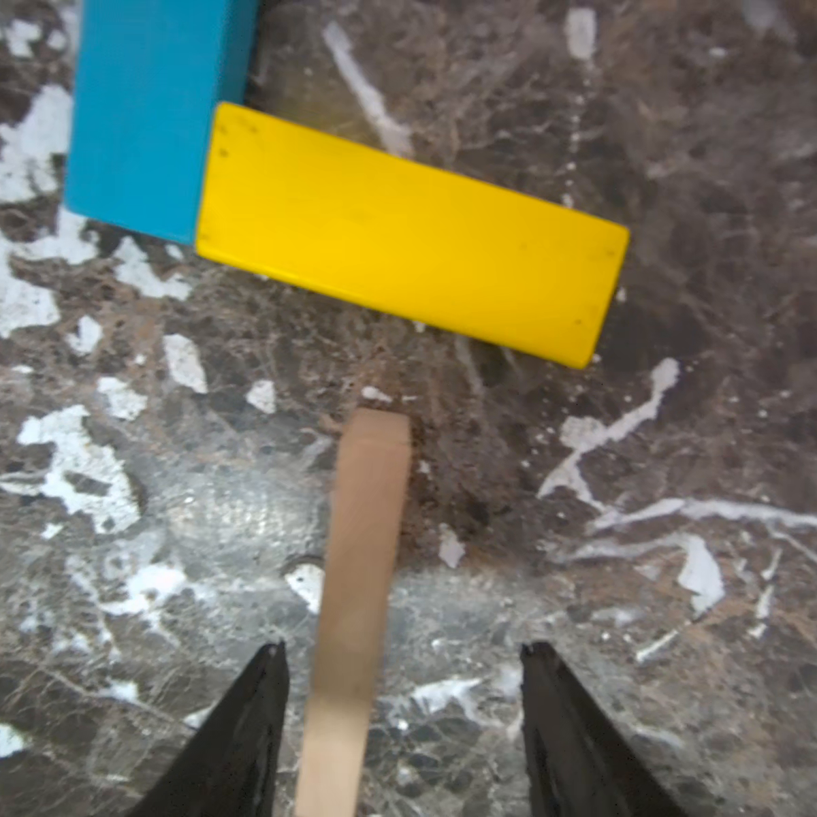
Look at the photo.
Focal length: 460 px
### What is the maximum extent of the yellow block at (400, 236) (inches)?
Best guess, 3.5 in.

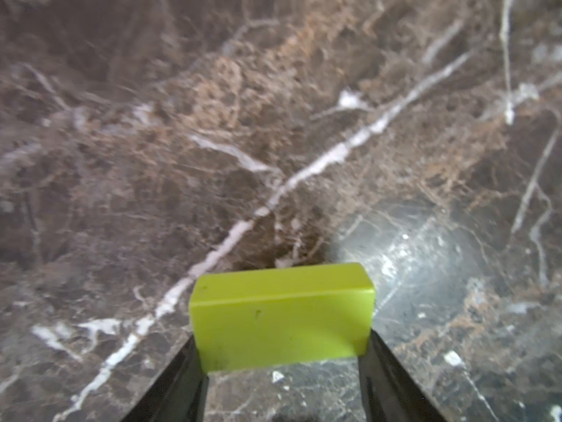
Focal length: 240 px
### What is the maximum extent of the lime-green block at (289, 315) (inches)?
Best guess, 2.4 in.

